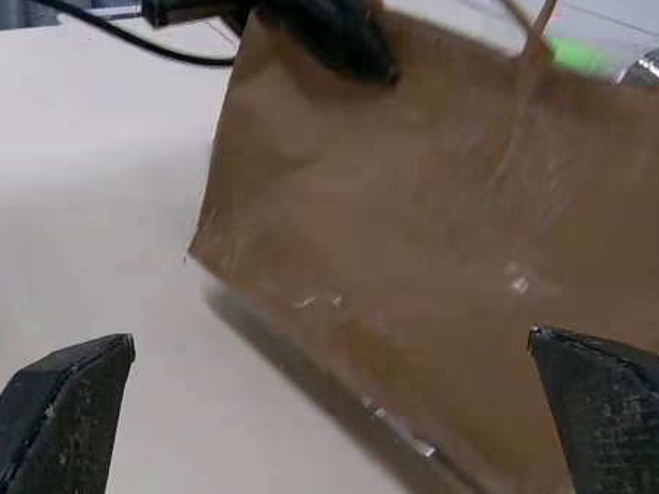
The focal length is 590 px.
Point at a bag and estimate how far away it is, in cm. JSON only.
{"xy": [425, 217], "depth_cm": 22.0}
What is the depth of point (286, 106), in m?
0.249
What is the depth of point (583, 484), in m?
0.086
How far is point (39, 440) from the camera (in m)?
0.066
